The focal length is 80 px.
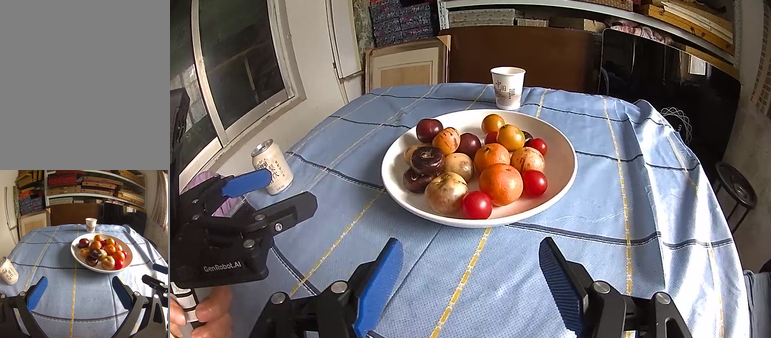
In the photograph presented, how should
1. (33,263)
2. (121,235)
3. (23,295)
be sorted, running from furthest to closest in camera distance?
(121,235), (33,263), (23,295)

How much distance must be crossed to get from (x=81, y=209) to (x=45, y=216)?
0.582 metres

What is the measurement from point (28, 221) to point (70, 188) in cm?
89.2

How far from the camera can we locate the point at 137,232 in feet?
4.221

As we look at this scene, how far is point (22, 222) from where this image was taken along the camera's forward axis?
102.2 cm

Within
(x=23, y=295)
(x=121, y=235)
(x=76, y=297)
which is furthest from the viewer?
(x=121, y=235)

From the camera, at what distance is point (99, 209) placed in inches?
45.22

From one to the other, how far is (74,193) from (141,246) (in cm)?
117.6

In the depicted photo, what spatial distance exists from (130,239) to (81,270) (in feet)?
1.320

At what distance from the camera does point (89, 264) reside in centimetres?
25.7

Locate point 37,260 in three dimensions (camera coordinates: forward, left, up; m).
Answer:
(0.286, 0.192, -0.025)

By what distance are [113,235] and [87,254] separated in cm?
31.2

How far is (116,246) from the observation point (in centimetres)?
31.3

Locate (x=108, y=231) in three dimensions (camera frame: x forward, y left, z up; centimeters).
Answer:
(53.6, -17.9, 16.1)

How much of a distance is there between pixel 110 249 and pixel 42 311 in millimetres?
299

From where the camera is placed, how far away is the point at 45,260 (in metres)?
0.287

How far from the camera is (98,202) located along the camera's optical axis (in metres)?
1.146

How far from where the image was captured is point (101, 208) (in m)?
1.134

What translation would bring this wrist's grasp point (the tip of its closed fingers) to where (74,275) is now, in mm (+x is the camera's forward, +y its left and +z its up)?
(113, 21, -32)

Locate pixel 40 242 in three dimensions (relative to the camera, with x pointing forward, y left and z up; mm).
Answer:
(389, 238, 61)

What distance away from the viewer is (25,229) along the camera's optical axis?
1081mm

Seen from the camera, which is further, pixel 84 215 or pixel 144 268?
pixel 84 215

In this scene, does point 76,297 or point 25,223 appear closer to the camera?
point 76,297

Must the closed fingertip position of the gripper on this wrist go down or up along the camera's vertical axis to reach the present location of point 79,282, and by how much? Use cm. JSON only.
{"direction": "down", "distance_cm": 4.8}

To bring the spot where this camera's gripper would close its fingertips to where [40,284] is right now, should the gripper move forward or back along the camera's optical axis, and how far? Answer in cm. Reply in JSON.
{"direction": "back", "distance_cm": 4.5}

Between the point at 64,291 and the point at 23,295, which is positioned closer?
the point at 23,295

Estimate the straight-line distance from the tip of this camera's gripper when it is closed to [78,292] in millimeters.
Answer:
98
